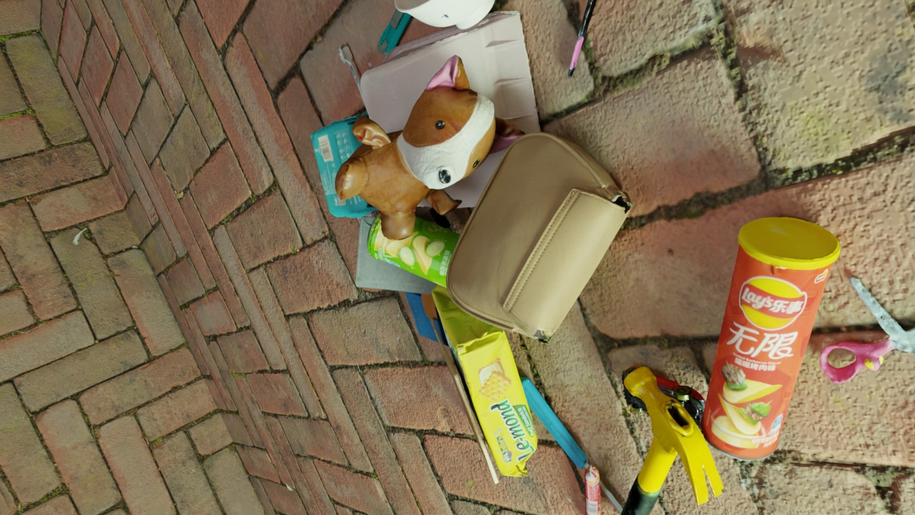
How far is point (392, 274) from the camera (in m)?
0.89
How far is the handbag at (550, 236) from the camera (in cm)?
67.8
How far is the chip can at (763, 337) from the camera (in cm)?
56.5
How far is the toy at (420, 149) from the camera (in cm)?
70.0
